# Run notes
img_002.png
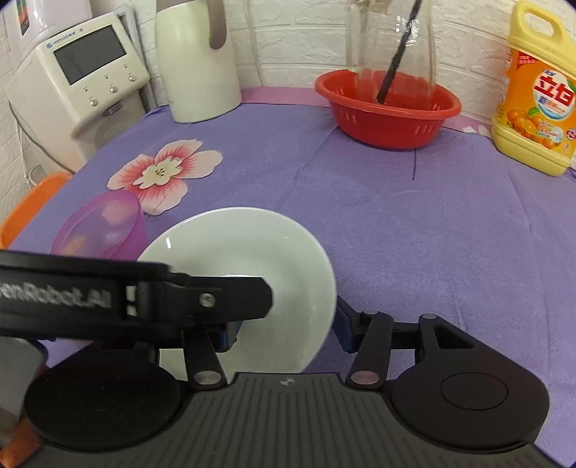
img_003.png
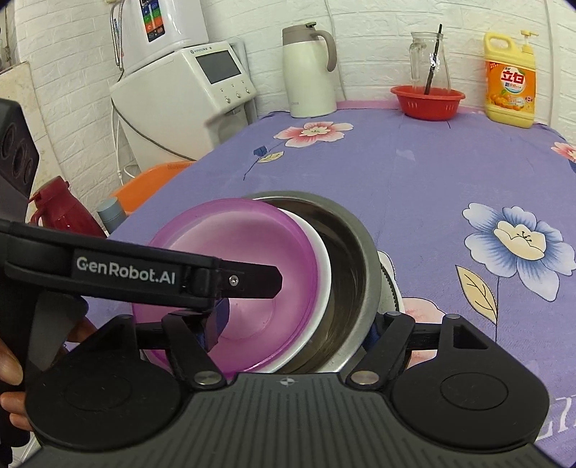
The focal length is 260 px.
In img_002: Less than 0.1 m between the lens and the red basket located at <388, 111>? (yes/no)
no
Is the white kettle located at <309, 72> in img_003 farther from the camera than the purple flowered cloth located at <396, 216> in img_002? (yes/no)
yes
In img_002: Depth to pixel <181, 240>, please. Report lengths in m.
0.151 m
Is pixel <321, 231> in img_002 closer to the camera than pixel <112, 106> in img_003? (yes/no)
yes
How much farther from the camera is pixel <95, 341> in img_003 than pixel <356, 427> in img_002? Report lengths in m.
0.023 m
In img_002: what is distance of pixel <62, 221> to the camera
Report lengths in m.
0.255 m
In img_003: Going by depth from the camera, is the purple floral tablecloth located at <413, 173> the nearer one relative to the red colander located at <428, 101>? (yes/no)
yes
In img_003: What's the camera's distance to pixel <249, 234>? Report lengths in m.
0.147 m
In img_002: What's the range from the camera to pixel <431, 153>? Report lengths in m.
0.273 m
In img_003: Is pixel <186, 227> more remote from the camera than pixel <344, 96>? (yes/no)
no
